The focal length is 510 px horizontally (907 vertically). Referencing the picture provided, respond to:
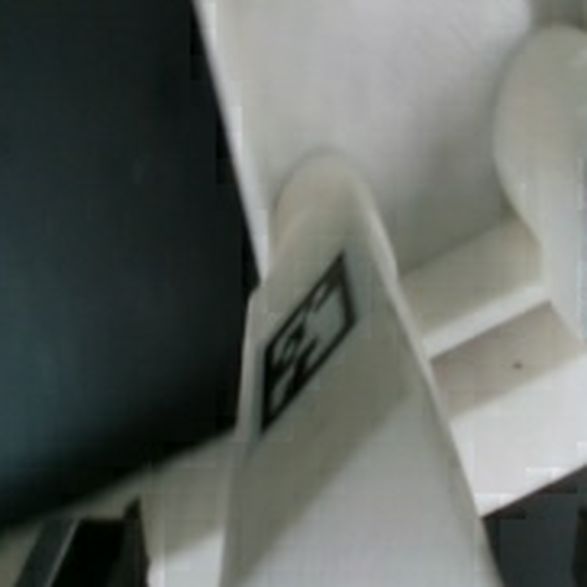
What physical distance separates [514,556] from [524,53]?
4.06 inches

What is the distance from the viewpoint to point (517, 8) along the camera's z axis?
0.138m

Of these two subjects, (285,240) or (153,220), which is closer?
(285,240)

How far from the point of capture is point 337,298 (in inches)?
3.59

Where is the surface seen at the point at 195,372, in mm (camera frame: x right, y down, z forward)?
(-30, 14, 160)

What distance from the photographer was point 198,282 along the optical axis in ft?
0.506

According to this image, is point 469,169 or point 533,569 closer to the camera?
point 469,169

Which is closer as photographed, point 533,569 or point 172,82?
point 172,82

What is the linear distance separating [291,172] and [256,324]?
4.3cm

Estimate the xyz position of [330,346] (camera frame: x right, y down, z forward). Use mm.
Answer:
(6, 5, 83)

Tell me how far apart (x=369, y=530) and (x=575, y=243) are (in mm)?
73

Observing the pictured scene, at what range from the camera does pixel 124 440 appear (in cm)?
16.4

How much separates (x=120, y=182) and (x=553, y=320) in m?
0.125

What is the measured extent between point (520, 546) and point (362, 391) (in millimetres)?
141

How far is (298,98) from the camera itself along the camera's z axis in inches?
5.61

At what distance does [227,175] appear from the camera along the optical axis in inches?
5.81

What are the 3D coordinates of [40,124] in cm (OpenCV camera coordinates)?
(-6.9, -2.6, 14.3)

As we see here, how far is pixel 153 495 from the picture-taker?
6.21 inches

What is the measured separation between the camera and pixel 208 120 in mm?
144

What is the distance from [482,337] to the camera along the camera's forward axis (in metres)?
0.150

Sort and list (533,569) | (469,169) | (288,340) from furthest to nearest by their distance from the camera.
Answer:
1. (533,569)
2. (469,169)
3. (288,340)

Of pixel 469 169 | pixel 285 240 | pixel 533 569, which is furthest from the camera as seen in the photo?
pixel 533 569
